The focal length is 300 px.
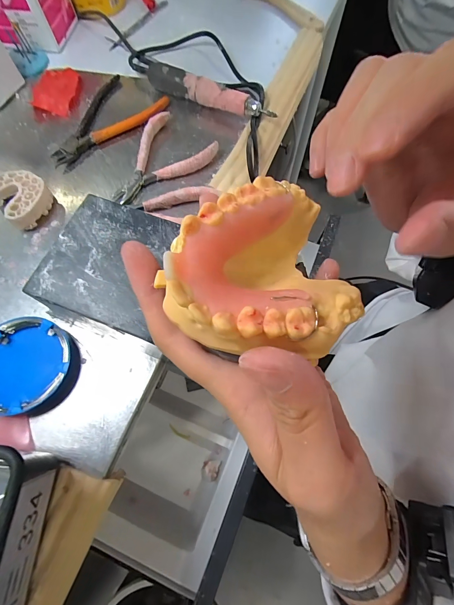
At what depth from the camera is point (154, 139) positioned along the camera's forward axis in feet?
1.15

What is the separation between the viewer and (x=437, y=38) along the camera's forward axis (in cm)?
75.8

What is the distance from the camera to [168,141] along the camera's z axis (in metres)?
0.35

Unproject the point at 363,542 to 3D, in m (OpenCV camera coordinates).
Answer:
(0.071, 0.125, 0.156)

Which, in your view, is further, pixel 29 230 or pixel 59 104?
pixel 59 104

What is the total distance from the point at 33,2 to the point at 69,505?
20.95 inches

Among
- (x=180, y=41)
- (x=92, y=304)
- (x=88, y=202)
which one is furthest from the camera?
(x=180, y=41)

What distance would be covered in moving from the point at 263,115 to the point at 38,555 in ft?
1.47

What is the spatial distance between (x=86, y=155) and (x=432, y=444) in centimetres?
43.3

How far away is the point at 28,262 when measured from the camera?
0.952 feet

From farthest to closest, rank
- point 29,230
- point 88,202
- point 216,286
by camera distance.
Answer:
point 29,230, point 88,202, point 216,286

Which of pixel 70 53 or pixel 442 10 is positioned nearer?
pixel 70 53

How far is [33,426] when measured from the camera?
0.24 meters

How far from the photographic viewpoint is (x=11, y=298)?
27.7cm

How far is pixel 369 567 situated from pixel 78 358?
0.24 meters

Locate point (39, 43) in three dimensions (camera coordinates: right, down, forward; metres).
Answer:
(-0.246, -0.340, 0.393)

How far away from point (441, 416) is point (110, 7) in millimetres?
640

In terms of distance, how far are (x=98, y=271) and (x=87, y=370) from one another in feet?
0.35

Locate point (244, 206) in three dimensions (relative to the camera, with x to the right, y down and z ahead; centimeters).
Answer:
(0.7, -3.5, 11.1)

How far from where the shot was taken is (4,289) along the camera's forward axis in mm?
280

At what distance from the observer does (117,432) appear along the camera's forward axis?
0.24 meters

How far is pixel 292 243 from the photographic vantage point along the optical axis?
0.13 metres

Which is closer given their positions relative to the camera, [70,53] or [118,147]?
[118,147]
